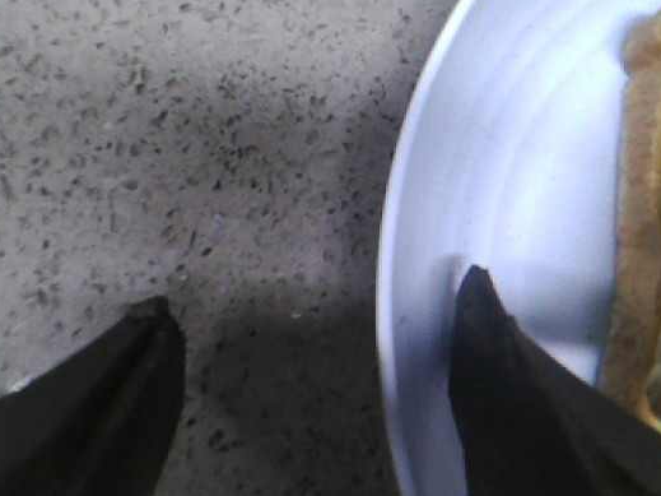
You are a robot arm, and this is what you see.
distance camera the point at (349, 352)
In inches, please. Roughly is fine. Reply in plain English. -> The z-distance from the camera to the point at (349, 352) is 6 inches.
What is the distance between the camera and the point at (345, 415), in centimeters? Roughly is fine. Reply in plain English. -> In camera coordinates, the point at (345, 415) has a depth of 14 centimeters.
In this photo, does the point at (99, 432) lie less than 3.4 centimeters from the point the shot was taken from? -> no
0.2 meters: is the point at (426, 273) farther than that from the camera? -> no
